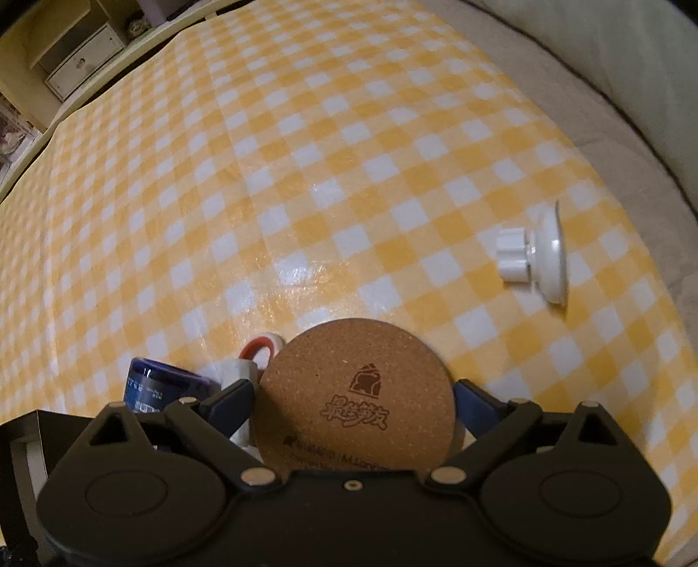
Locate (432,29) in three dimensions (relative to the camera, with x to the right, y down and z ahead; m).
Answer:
(0.079, -0.283, 0.240)

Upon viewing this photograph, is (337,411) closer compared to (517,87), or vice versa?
(337,411)

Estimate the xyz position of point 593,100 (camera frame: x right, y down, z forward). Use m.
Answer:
(0.227, -0.194, 0.202)

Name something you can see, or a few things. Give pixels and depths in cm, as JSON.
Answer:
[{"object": "blue-capped bottle", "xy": [148, 384], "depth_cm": 14.2}, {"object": "round cork coaster", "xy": [358, 387], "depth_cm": 13.4}, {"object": "white suction-cup knob", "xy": [534, 257], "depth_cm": 14.4}]

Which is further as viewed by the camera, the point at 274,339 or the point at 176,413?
the point at 274,339

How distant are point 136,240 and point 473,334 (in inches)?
10.42

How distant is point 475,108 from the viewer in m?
0.21

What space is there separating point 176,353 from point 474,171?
23.5 centimetres

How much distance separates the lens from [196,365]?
0.621 ft

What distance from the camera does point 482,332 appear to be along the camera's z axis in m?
0.17

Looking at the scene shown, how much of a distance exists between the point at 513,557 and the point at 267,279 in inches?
7.39

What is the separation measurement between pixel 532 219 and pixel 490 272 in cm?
4.9

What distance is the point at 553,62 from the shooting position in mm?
218

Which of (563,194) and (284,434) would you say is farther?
(563,194)

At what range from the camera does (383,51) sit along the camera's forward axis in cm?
23.7

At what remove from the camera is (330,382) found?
0.14 meters

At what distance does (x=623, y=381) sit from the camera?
5.46 inches

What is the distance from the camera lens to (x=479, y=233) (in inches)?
7.14
